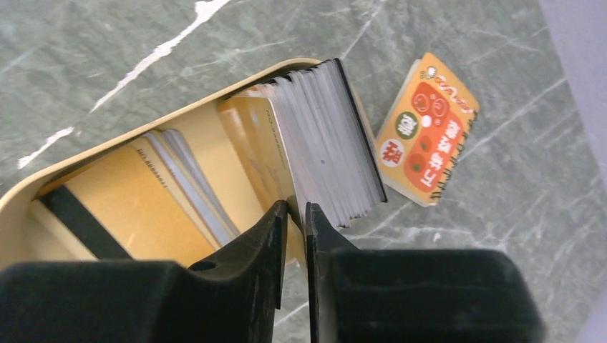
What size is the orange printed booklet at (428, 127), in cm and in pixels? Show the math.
Real size ~ 10.9 cm
Edges: (397, 190), (454, 75)
Apparent size = sqrt((454 - 397)**2 + (190 - 75)**2) = 128 px
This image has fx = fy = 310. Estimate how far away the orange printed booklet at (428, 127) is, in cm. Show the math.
Distance from the camera = focal length * real size / apparent size = 310 * 10.9 / 128 = 26.4 cm
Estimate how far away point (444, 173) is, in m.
0.269
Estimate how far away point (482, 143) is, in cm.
30.6
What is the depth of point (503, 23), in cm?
30.0
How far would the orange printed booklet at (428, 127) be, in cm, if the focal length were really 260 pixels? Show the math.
Distance from the camera = focal length * real size / apparent size = 260 * 10.9 / 128 = 22.1 cm
